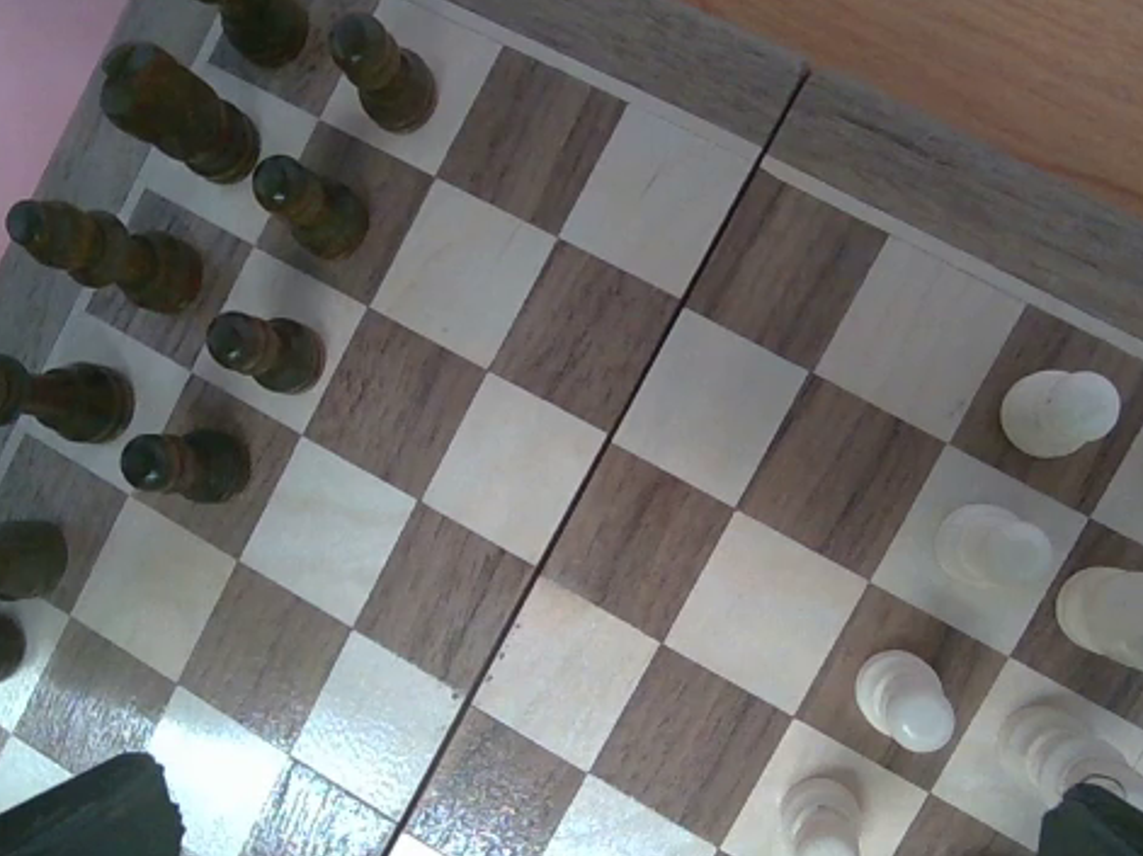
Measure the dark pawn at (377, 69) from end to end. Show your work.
Physical span ≈ 2.6 cm
Edge pixels: (334, 26), (425, 117)
Span in the image = √((425 − 334)² + (117 − 26)²) = 129 px
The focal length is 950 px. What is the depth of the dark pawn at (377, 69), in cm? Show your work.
Depth = focal length × physical span / span in the image = 950 × 2.6 / 129 = 19.1 cm
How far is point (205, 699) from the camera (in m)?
0.20
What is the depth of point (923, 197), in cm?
18.4
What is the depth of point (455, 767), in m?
0.20
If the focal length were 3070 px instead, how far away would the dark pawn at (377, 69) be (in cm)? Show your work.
Depth = focal length × physical span / span in the image = 3070 × 2.6 / 129 = 61.9 cm
